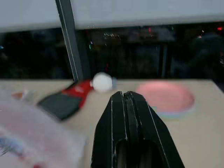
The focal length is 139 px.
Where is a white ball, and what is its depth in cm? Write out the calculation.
Pixel: (102, 82)
Endpoints: (92, 82), (112, 82)
Apparent size = 112 − 92 = 20 px
Actual size ≈ 8.1 cm
Depth = focal length × actual size ÷ apparent size = 139 × 8.1 ÷ 20 = 56.3 cm
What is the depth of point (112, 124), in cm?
6.3
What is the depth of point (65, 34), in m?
0.754
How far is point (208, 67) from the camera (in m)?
0.911
